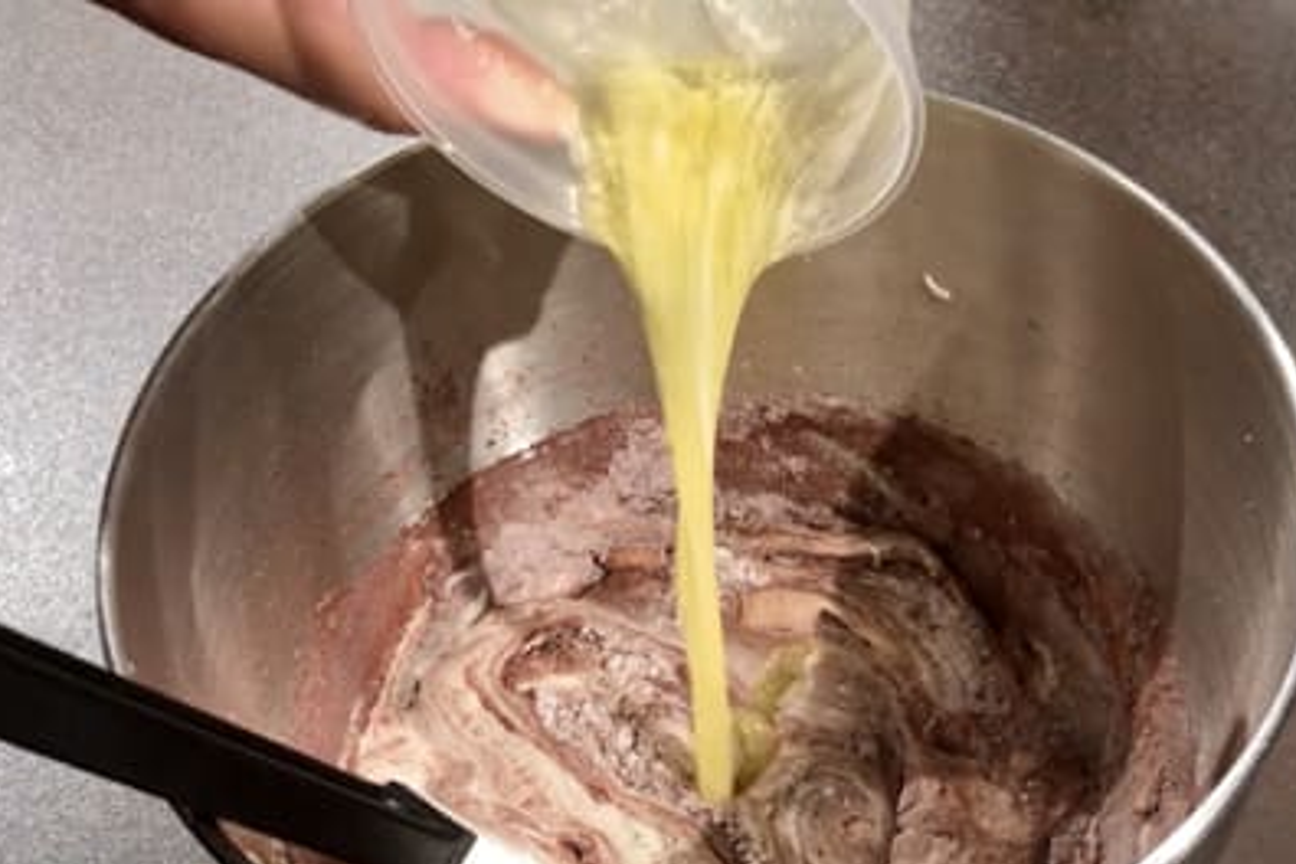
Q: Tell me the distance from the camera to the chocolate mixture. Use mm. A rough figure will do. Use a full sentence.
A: From the lens, the chocolate mixture is about 714 millimeters away.
